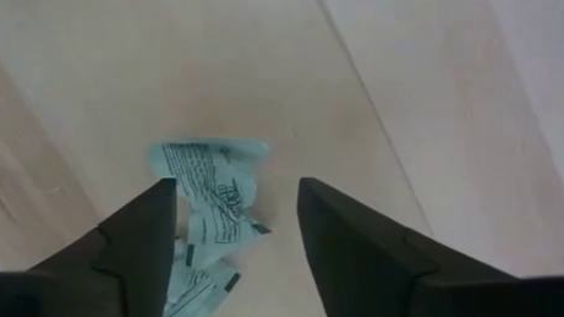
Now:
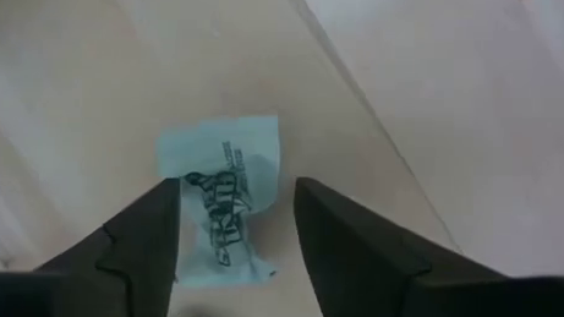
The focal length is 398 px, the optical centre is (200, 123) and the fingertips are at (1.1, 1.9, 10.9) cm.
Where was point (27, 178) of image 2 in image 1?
[16, 98]
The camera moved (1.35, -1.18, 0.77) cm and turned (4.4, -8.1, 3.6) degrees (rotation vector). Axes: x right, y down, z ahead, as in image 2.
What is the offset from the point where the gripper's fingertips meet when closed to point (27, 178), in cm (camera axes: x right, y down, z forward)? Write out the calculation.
In image 1: (16, 98)
Lens distortion: small
With the camera's turn undone = (16, 98) rotated by (-4.4, 8.1, -3.6) degrees = (80, 138)
Disparity in x = 80 − 27 = 53 px
Pixels from centre = 80 − 200 = -120 px
Depth = (focal length × move right − pixels from centre × move ahead) ÷ disparity = (398 × 1.35 − (-120) × 0.77) ÷ 53 = (537.3 − (-92.4)) ÷ 53 = 629.7 ÷ 53 = 11.9 cm
Right of the camera = (x − centre x) × depth ÷ focal length = (27 − 200) × 11.9 ÷ 398 = -5.2 cm
Down from the camera = (y − centre y) × depth ÷ focal length = (178 − 123) × 11.9 ÷ 398 = 1.6 cm
From the fingertips = (right, down, depth) − fingertips = (-5.2, 1.6, 11.9) − (1.1, 1.9, 10.9) = (-6.3, -0.3, 1.0) cm
Between the fingers? no
